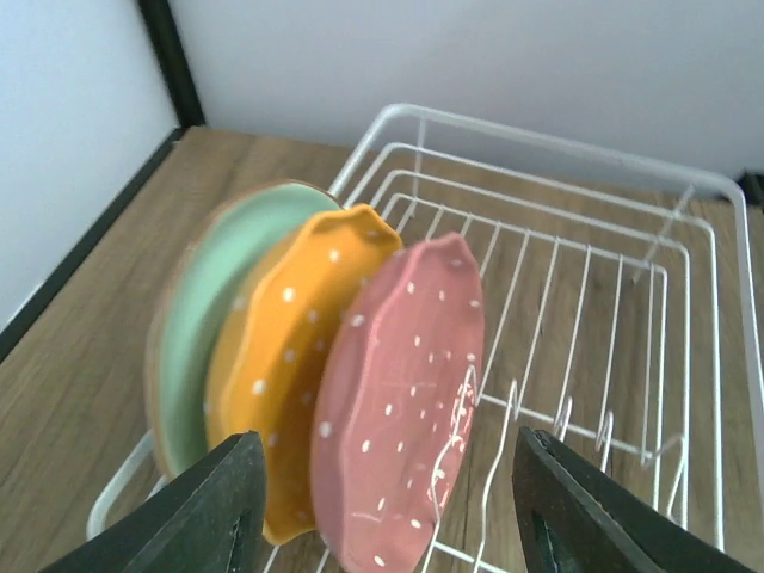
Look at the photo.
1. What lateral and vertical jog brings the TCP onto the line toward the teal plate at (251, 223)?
70mm to the left, 2mm up.
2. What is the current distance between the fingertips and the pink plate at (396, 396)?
Approx. 154mm.
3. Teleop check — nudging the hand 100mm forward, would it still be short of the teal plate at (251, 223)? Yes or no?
Yes.
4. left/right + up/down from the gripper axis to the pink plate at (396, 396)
5mm to the right, 84mm down.
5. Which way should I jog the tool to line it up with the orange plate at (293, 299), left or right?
Left.
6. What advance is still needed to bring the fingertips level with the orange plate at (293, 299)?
Approx. 144mm.
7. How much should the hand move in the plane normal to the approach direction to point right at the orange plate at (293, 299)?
49mm to the left, 33mm down.
